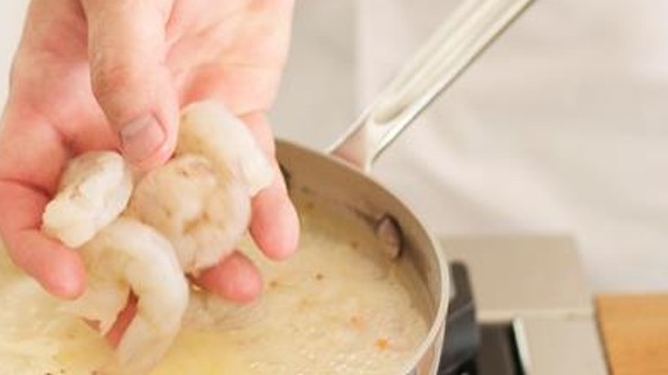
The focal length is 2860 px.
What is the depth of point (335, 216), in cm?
99.6
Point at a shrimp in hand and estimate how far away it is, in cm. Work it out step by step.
Location: (205, 185)
Edge pixels: (183, 268), (227, 108)
Size in the image = sqrt((227 - 183)^2 + (268 - 108)^2) = 166 px
Physical size: about 5.3 cm
Depth = focal length * physical size / size in the image = 2860 * 5.3 / 166 = 91.3 cm
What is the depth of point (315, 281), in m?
0.979
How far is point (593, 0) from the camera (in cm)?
134.0
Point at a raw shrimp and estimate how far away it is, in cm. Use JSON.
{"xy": [141, 281], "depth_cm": 89.5}
